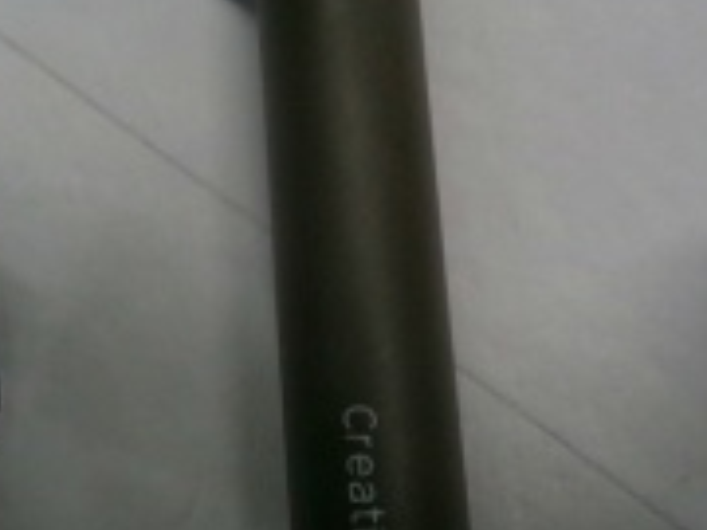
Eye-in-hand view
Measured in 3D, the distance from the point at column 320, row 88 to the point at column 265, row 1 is 1.4 cm.
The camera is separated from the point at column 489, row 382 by 10.8 cm.
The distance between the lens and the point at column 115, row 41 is 10.7 cm.
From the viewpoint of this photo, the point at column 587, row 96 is 10.9 cm away.
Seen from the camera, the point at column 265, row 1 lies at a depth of 9.9 cm.
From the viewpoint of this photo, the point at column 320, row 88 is 9.6 cm away.
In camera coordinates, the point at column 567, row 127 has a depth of 10.9 cm.
